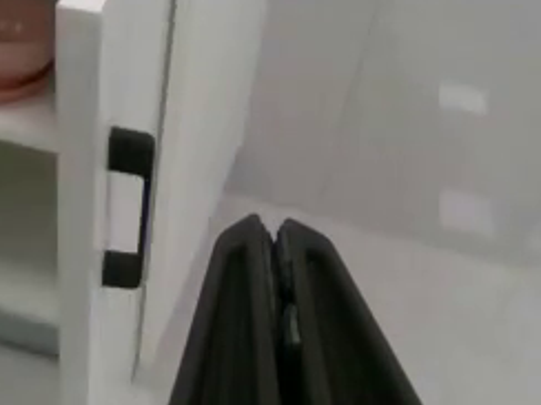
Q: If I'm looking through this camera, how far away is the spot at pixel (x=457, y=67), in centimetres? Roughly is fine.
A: Roughly 121 cm.
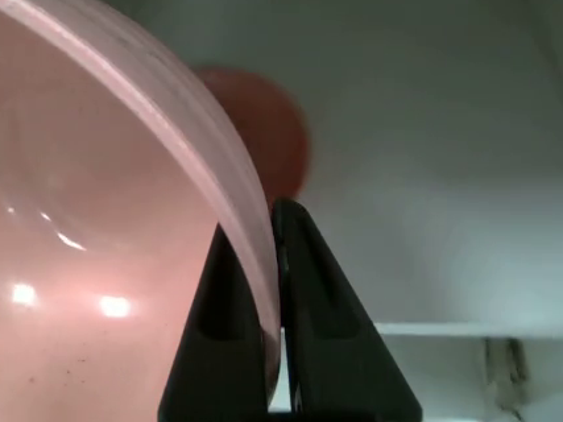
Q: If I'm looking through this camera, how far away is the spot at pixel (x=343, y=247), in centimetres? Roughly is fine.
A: Roughly 22 cm.
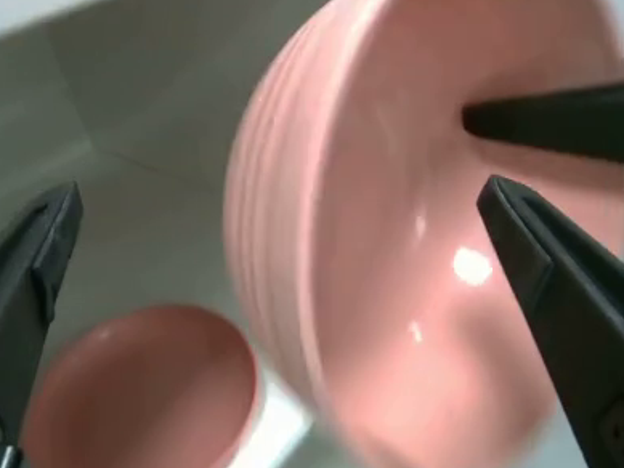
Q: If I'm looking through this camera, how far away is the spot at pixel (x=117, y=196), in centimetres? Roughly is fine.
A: Roughly 57 cm.
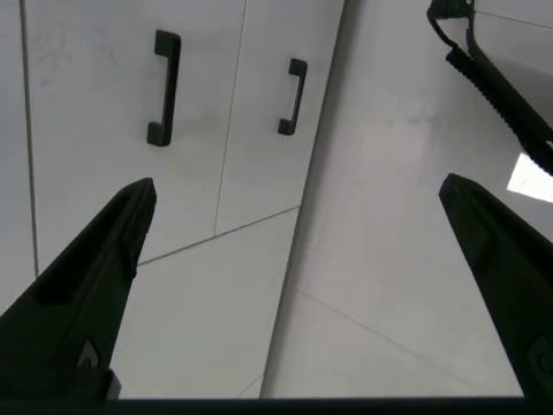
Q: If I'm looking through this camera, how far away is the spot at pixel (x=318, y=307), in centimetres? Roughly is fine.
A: Roughly 78 cm.
